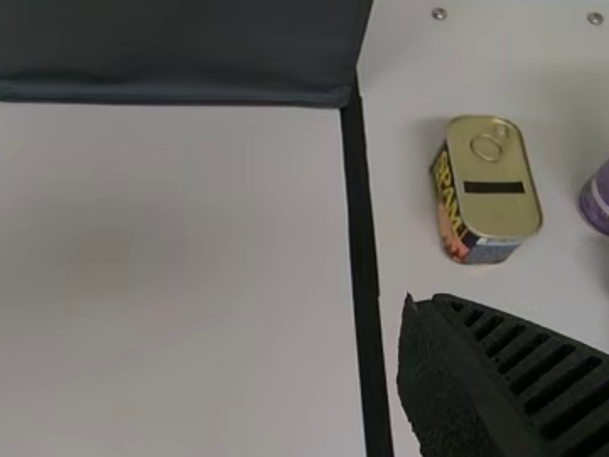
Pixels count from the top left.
distance between the surface at (377, 348) and the surface at (269, 91) (centimeters) ... 22
farther from lens, the surface at (377, 348) or the surface at (269, 91) ... surface at (269, 91)
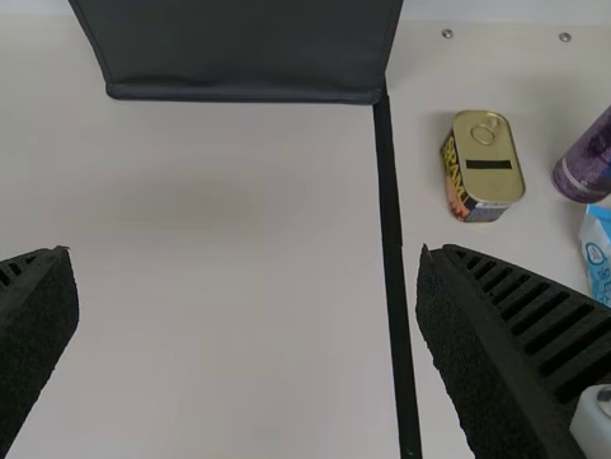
distance between the surface at (194, 68) and the surface at (66, 309) (centimeters) ... 44
farther from lens, the surface at (90, 129) or the surface at (537, 454) ... surface at (90, 129)
